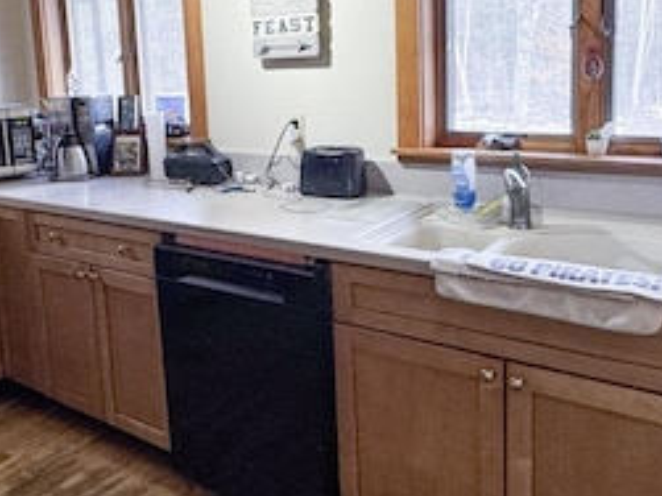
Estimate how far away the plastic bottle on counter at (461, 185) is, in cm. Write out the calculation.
Edges: (463, 149), (463, 212)
Real size ≈ 18.8 cm
Size in pixels = 212 - 149 = 63 px
Focal length ≈ 710 px
Distance = focal length × real size / size in pixels = 710 × 18.8 / 63 = 211.9 cm
